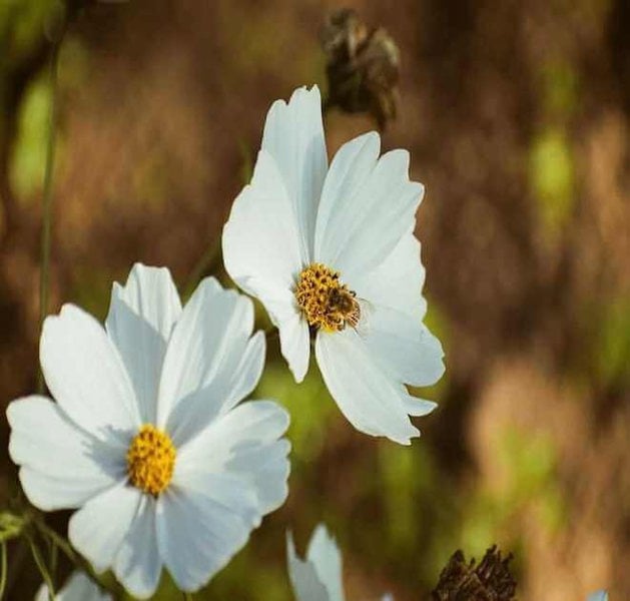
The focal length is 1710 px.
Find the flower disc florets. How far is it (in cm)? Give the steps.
Pixel: (150, 460)
Edges: (150, 425), (151, 494)
Apparent size = sqrt((151 - 150)**2 + (494 - 425)**2) = 69 px
Actual size ~ 1.4 cm
Depth = focal length * actual size / apparent size = 1710 * 1.4 / 69 = 34.7 cm
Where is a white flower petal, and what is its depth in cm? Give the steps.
Pixel: (299, 155)
Edges: (293, 93), (307, 259)
Apparent size = sqrt((307 - 293)**2 + (259 - 93)**2) = 167 px
Actual size ~ 3.4 cm
Depth = focal length * actual size / apparent size = 1710 * 3.4 / 167 = 34.8 cm
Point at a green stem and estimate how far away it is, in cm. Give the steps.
Pixel: (49, 194)
Edges: (40, 390), (61, 35)
Apparent size = sqrt((61 - 40)**2 + (390 - 35)**2) = 356 px
Actual size ~ 7.9 cm
Depth = focal length * actual size / apparent size = 1710 * 7.9 / 356 = 37.9 cm
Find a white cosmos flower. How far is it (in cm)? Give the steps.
Pixel: (337, 266)
Edges: (279, 101), (400, 441)
Apparent size = sqrt((400 - 279)**2 + (441 - 101)**2) = 361 px
Actual size ~ 7.6 cm
Depth = focal length * actual size / apparent size = 1710 * 7.6 / 361 = 36.0 cm
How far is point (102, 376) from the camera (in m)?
0.335
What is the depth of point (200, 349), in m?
0.335
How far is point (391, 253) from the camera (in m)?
0.374
